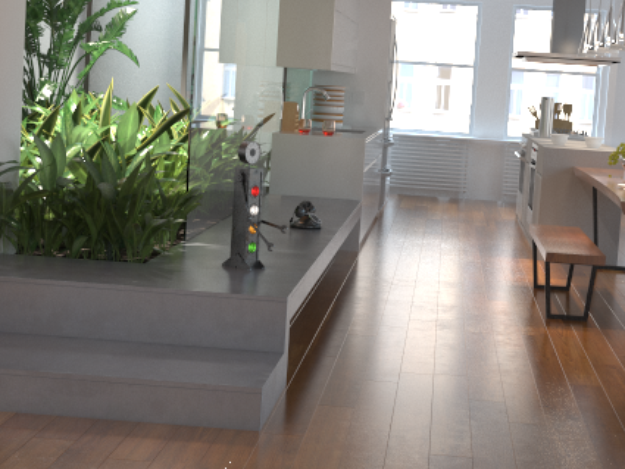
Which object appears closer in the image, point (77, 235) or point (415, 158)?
point (77, 235)

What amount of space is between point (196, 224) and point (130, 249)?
2.67 feet

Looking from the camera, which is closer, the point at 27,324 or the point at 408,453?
the point at 408,453

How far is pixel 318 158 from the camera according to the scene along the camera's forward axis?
9.35 metres

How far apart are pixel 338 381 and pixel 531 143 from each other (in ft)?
19.3

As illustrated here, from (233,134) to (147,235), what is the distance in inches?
83.0

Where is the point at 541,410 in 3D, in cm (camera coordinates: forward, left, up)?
(502, -89, -68)

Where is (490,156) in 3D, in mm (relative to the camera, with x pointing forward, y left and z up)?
(14270, -1962, 859)

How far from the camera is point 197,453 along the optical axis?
4235 mm

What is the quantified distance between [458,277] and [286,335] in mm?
3467

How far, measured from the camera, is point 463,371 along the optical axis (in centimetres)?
565

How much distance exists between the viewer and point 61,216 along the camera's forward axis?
5818 millimetres

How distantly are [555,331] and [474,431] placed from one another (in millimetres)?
2147

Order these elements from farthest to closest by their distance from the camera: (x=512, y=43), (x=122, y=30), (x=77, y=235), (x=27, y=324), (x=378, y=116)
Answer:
(x=512, y=43) > (x=378, y=116) > (x=122, y=30) > (x=77, y=235) > (x=27, y=324)

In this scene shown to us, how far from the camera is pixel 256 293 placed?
5135mm

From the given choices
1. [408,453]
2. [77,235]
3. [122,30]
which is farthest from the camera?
[122,30]

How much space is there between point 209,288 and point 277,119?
4622mm

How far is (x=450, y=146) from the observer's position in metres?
14.2

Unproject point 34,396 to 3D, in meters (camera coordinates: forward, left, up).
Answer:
(4.60, 0.96, -0.56)

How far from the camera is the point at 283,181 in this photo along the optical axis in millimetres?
9404

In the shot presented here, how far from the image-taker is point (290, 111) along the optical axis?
977cm

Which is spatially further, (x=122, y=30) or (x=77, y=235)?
(x=122, y=30)

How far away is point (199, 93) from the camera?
260 inches
